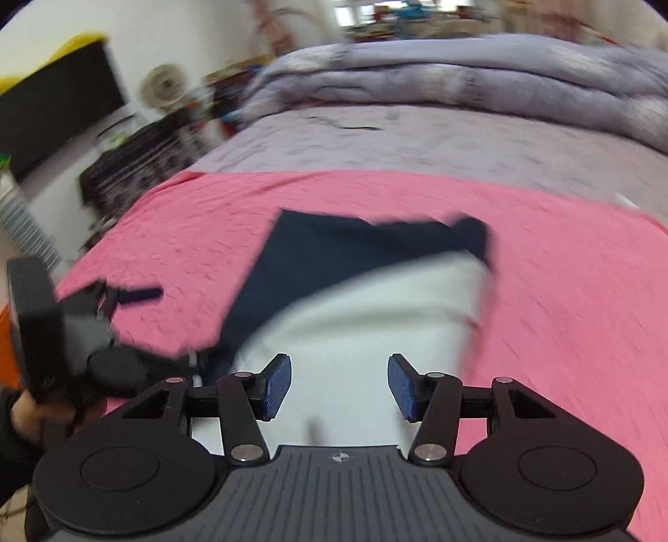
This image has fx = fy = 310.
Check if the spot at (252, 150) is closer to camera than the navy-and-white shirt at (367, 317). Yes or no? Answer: no
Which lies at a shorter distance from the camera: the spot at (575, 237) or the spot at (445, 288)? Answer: the spot at (445, 288)
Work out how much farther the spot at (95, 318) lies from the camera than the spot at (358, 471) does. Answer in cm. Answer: 15.6 cm
